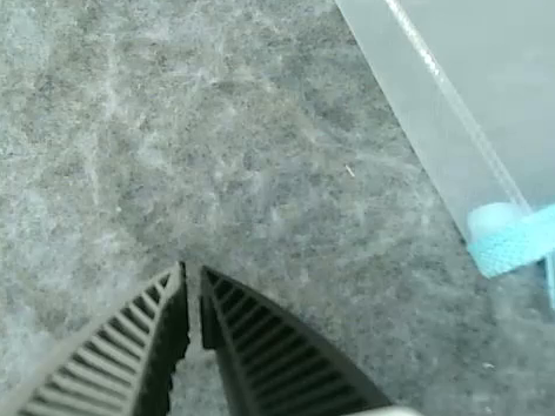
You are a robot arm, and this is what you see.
Q1. Tell me the distance from the viewpoint to point (x=348, y=255). Measure in mm.
A1. 155

Q2. Point (x=348, y=255) from point (x=311, y=51), distance (mm)?
A2. 67

Q3. Judging from the image, how far is point (x=407, y=239) from point (x=48, y=165) (mm)?
A3. 113

Q4. From this vantage point, how far off is point (x=407, y=239) (mm)?
A4. 156

Q5. Is the gap between the camera and point (x=369, y=195) smaller than 100mm?
A5. No

Q6. How far is point (x=48, y=165) from where the picture was taken (mm)?
A6. 165

